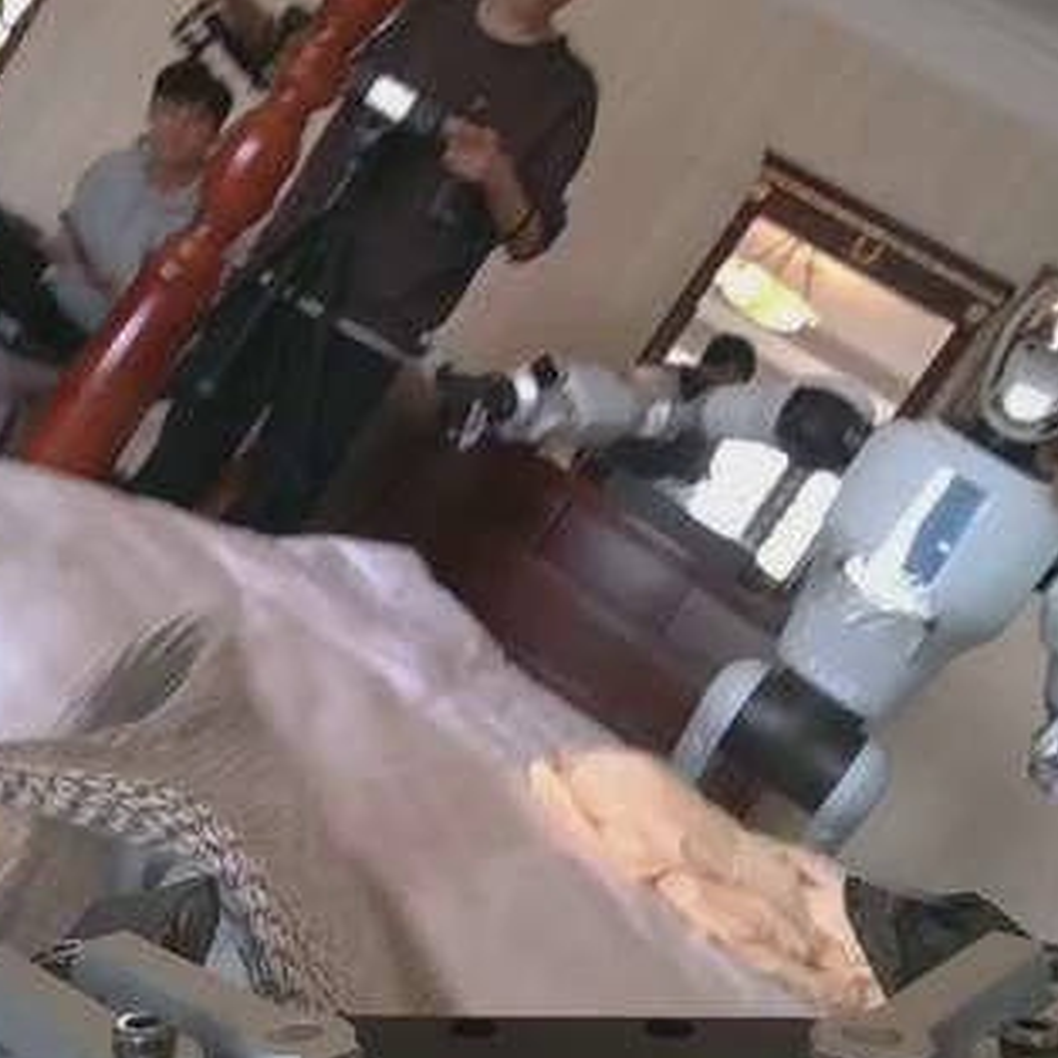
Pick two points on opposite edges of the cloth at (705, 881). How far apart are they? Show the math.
Actual span ≈ 9.0 cm
Opposite edges: (686, 914), (741, 825)
Apparent span = √((741 - 686)² + (914 - 825)²) = 105 px
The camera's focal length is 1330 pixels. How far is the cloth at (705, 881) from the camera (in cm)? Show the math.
Depth = focal length · actual span / apparent span = 1330 · 9.0 / 105 = 114.0 cm
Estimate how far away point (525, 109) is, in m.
2.26
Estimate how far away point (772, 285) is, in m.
3.51
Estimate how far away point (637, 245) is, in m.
3.68
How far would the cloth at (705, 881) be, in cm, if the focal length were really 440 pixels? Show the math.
Depth = focal length · actual span / apparent span = 440 · 9.0 / 105 = 37.7 cm
